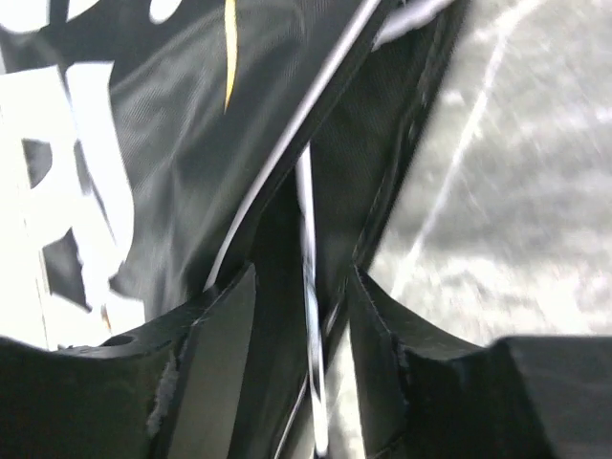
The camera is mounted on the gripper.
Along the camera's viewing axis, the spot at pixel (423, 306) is 192 millimetres out.
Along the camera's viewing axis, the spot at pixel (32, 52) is 147 millimetres out.
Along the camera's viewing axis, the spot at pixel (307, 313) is 191 millimetres out.
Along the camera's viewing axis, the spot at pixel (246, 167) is 123 millimetres out.
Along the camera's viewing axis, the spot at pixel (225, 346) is 108 millimetres out.
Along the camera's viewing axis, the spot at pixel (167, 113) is 133 millimetres out.
